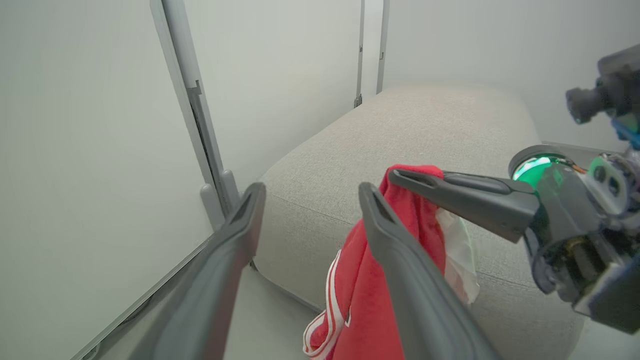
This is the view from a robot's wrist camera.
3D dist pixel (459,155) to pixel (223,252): 51.2 cm.
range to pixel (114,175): 47.3 cm.
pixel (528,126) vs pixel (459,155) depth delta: 16.8 cm.
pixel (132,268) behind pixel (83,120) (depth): 12.8 cm.
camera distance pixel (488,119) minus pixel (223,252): 57.8 cm.
